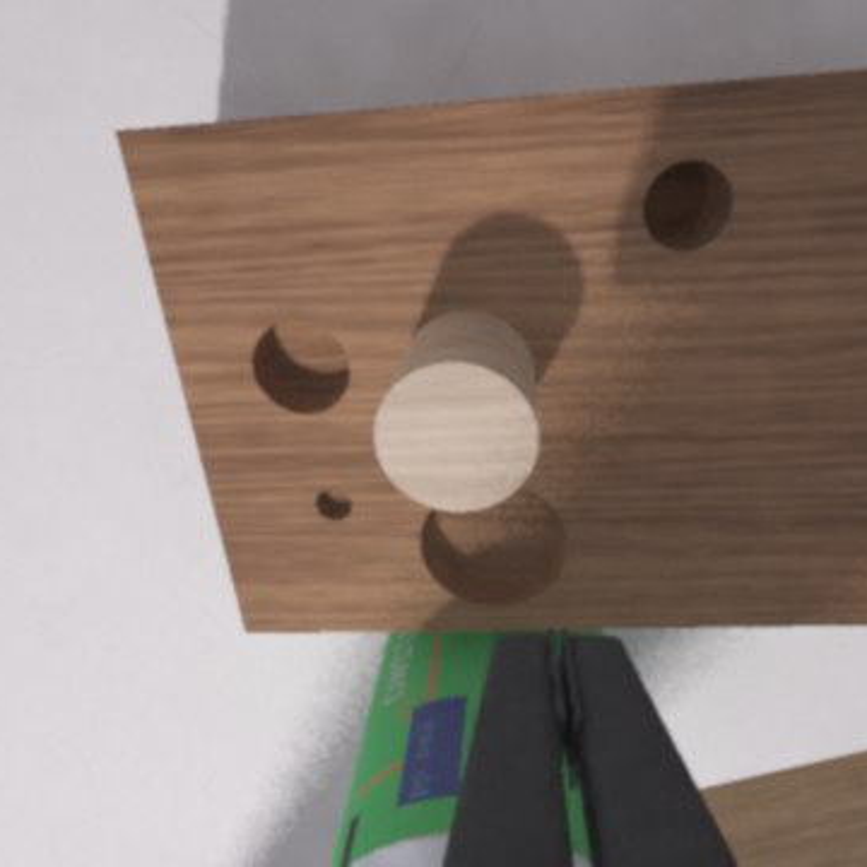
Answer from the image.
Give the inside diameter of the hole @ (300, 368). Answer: 2.2 centimetres.
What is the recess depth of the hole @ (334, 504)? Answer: 0.5 centimetres.
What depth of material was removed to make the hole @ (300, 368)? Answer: 1.2 centimetres.
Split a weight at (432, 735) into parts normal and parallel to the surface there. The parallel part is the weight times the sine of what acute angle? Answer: 90°.
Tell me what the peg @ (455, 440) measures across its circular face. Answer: 2.9 centimetres.
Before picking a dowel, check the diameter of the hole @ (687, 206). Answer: 1.7 centimetres.
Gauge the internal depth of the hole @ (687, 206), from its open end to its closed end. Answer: 2.0 centimetres.
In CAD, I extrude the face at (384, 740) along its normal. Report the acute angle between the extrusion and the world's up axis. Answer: 89°.
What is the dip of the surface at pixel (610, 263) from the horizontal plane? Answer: 0°.
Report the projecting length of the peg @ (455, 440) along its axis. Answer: 3.4 centimetres.
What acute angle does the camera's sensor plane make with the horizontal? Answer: 26°.
